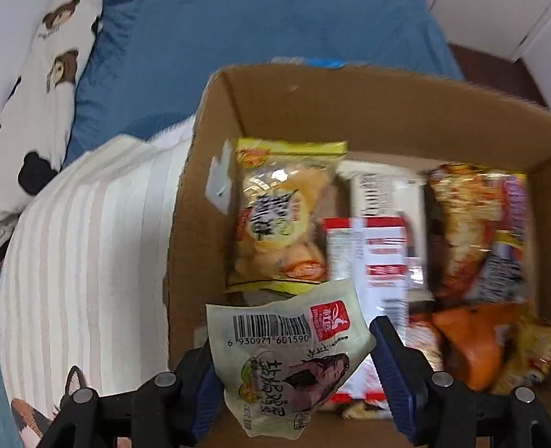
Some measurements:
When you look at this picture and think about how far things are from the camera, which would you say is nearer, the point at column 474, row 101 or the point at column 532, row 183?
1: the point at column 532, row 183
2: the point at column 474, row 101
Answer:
2
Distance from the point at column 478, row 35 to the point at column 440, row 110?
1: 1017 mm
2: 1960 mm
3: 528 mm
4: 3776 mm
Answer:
2
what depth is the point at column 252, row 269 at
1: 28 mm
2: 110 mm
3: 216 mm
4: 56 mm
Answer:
3
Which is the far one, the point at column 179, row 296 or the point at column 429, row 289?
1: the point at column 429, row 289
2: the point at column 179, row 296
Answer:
1
